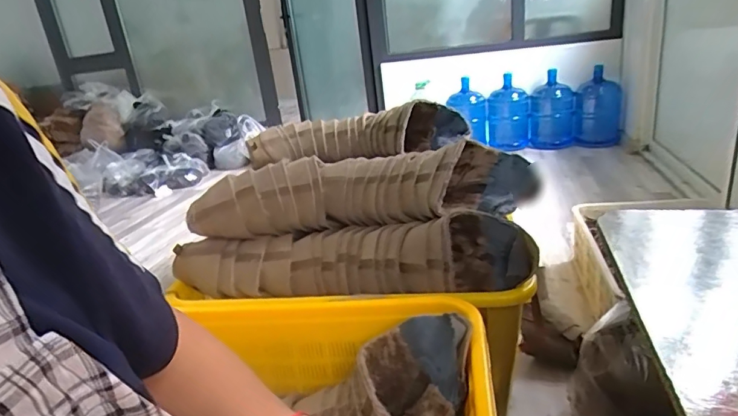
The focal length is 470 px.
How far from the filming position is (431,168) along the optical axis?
3.209 ft

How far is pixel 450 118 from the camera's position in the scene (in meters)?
1.460

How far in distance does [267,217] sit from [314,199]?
0.114 meters

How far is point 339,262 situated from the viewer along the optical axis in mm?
1016

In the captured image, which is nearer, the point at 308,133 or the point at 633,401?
the point at 633,401

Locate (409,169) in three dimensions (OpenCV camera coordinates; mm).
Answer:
(87, -83, 1023)

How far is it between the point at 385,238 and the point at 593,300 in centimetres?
88.4

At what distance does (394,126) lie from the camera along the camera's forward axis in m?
1.517

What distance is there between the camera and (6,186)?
174 mm

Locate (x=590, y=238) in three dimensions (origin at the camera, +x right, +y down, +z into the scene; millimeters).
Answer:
(697, 96, 1491)

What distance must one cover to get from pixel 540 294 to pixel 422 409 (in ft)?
2.230

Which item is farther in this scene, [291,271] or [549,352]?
[549,352]

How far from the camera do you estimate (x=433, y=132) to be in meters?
1.502

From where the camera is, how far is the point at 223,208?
102.2 cm

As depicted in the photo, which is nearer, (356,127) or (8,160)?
(8,160)

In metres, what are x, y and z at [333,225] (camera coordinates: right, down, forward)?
(-0.085, 0.042, 1.119)

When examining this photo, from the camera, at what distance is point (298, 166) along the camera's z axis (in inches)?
43.52

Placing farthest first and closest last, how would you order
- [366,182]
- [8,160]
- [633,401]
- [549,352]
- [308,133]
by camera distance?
[308,133]
[549,352]
[366,182]
[633,401]
[8,160]

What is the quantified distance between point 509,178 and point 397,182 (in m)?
0.229

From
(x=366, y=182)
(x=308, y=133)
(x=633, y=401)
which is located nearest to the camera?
(x=633, y=401)

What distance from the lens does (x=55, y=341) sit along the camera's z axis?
16.4 cm

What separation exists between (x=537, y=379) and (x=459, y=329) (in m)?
0.618

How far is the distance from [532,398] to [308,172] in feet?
2.478
